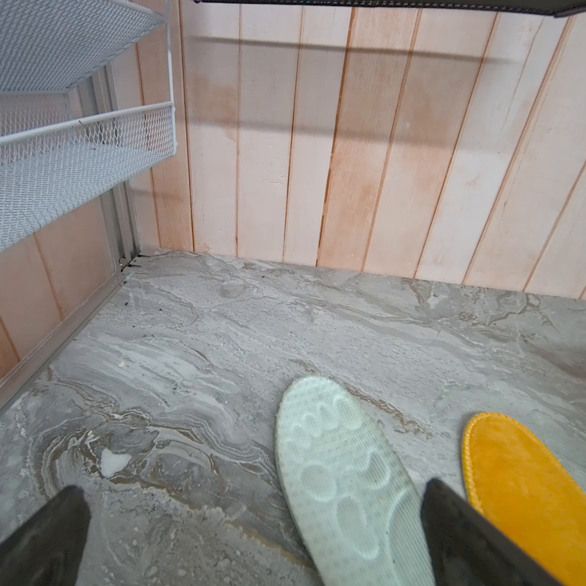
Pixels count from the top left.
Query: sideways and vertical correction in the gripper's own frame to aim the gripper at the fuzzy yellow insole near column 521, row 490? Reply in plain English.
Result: Aligning the claw with the fuzzy yellow insole near column 521, row 490 in the end effector's frame takes 17.0 cm to the right and 10.6 cm down.
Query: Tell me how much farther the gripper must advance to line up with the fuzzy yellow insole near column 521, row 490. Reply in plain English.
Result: Counting only the direction the gripper points, the fuzzy yellow insole near column 521, row 490 is ahead of the jaw tips by 7.9 cm.
